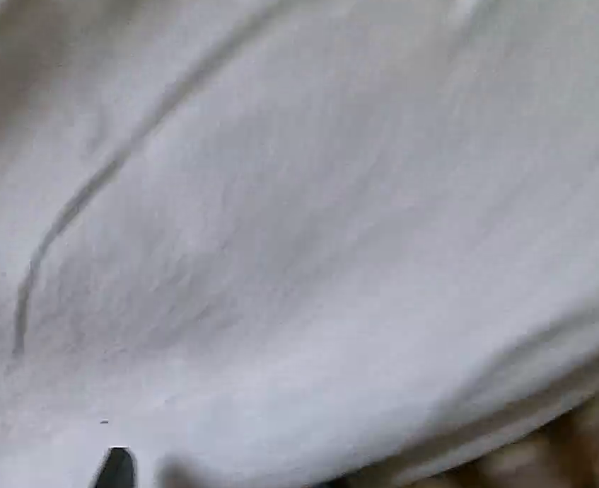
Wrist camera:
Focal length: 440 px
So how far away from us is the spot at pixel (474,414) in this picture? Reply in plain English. In this image, the depth of the spot at pixel (474,414) is roughly 7.9 cm.
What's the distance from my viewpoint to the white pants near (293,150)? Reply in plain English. The distance from the camera to the white pants near (293,150) is 7.4 cm.
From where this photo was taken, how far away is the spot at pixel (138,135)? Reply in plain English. In camera coordinates, the spot at pixel (138,135) has a depth of 7.9 cm.
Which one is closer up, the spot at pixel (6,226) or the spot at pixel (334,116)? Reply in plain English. Comparing the spot at pixel (6,226) with the spot at pixel (334,116), the nearer to the camera is the spot at pixel (334,116).
